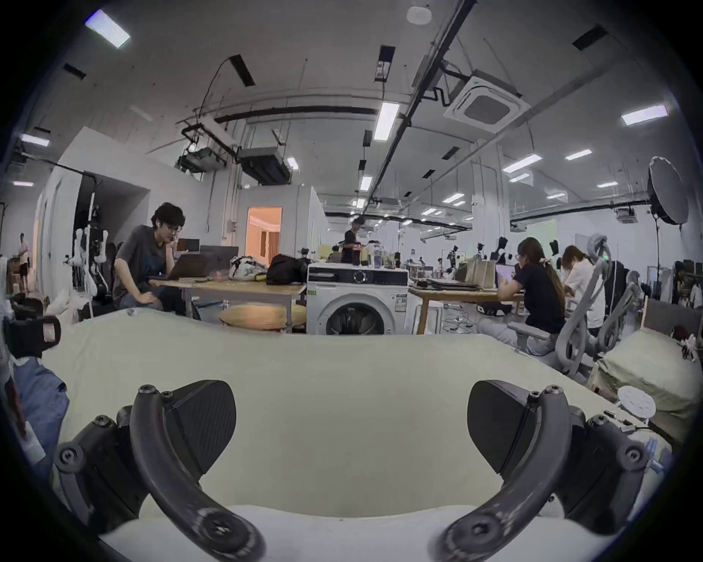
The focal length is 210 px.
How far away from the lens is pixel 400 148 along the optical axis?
6.267 metres

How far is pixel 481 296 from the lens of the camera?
3.825ft

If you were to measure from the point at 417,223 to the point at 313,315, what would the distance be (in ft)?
24.705

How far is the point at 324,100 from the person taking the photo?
138.59 inches

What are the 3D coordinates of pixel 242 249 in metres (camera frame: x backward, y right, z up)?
(-5.650, -3.245, 0.945)

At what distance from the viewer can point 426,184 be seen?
7.872 metres

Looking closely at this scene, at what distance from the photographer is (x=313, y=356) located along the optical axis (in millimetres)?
646

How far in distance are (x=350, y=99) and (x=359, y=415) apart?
5.229 metres

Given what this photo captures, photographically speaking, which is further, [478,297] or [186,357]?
[478,297]

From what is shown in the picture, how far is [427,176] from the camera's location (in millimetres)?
7776

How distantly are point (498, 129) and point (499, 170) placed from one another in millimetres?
3697

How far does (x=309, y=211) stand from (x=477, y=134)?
579.2cm

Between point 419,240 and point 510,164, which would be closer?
point 510,164

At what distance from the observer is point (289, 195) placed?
5679 mm

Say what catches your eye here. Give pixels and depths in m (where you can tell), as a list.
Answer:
- shirt (37, 404)
- table (342, 381): 0.508 m

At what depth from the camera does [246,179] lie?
563.4 cm

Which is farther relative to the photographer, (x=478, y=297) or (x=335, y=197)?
(x=335, y=197)

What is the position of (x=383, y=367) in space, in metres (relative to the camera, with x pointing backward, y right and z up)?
(-0.591, 0.097, -0.262)
